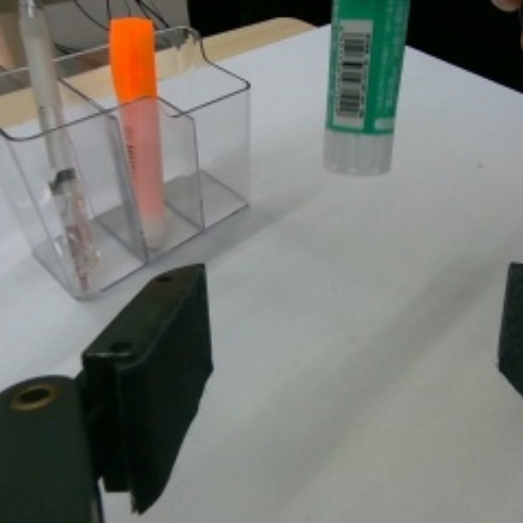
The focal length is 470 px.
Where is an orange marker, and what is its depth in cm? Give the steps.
Position in the image: (129, 29)
Edges: (124, 134), (159, 132)
Apparent size = sqrt((159 - 124)^2 + (134 - 132)^2) = 35 px
Real size ≈ 1.7 cm
Distance = focal length * real size / apparent size = 470 * 1.7 / 35 = 22.8 cm
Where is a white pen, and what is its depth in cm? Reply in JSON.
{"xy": [33, 29], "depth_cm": 21.7}
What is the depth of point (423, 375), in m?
0.24
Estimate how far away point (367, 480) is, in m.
0.20
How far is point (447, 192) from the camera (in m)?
0.36
